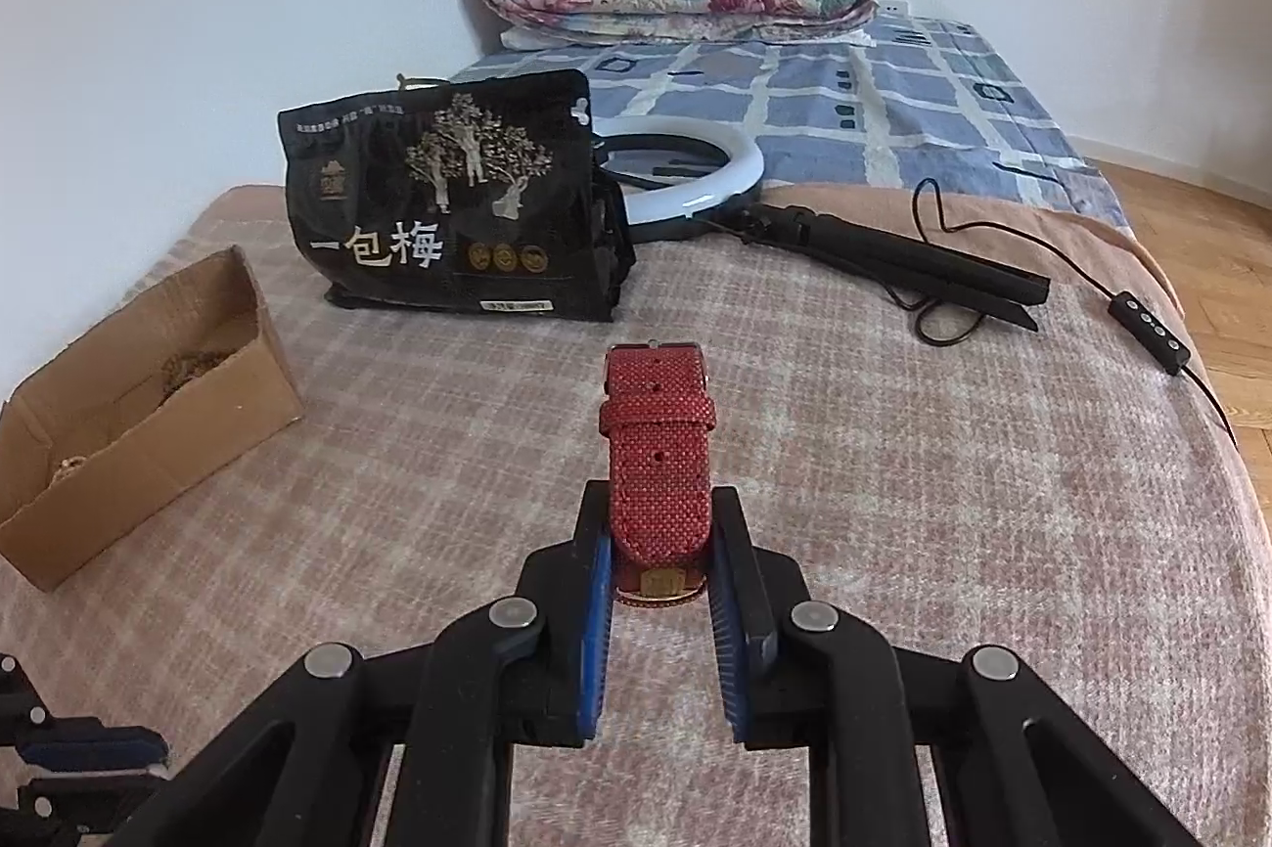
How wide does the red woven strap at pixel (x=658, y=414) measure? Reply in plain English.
It measures about 18 mm.
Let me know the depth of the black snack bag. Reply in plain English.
The camera is 349 mm from the black snack bag.
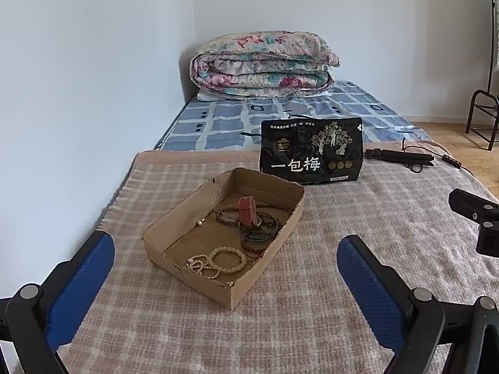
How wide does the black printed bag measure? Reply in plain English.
It measures about 145 mm.
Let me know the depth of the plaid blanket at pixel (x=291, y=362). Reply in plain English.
The camera is 252 mm from the plaid blanket at pixel (x=291, y=362).
